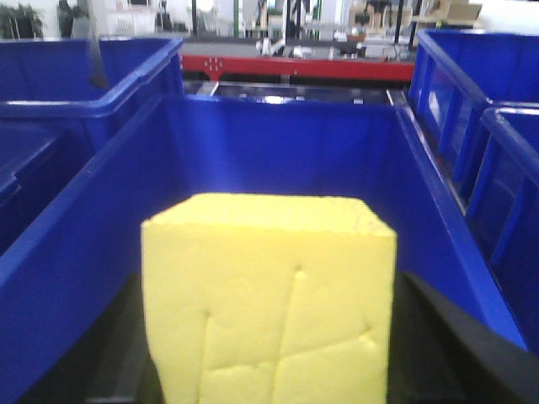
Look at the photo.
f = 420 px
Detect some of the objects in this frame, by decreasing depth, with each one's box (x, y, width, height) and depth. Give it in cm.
- blue plastic bin: [0, 38, 183, 113]; 80.8 cm
- blue plastic bin: [409, 30, 130, 173]; 66.1 cm
- blue plastic bin: [467, 109, 72, 245]; 51.1 cm
- blue plastic bin: [0, 123, 91, 133]; 45.2 cm
- blue plastic bin: [0, 96, 526, 306]; 36.6 cm

